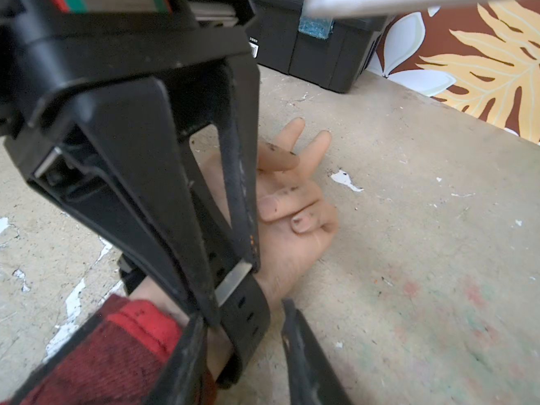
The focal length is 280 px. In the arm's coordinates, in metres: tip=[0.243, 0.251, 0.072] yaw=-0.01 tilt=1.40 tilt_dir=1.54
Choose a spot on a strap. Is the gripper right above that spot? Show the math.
Strap: pixel (251, 328)
Going straight down, the gripper lands at: (246, 326)
Gap right in the picture ≈ 0.004 m
Gap up in the picture ≈ 0.005 m
Picture right, in the arm's axes = (cos(yaw), sin(yaw)) = (cos(-0.01), sin(-0.01)) = (1.000, -0.010)
Picture up, in the arm's axes = (-sin(yaw), cos(yaw)) = (0.010, 1.000)
Move = gap right × picture right + gap up × picture up = 0.004 × (1.000, -0.010) + 0.005 × (0.010, 1.000) = (0.004, 0.005) m
Target = tip + move = (0.243, 0.251) + (0.004, 0.005) = (0.247, 0.256) m
Distance to move = √(0.004² + 0.005²) = 0.006 m
Lined up (within 0.02 m)? 0.006 < 0.02, so yes
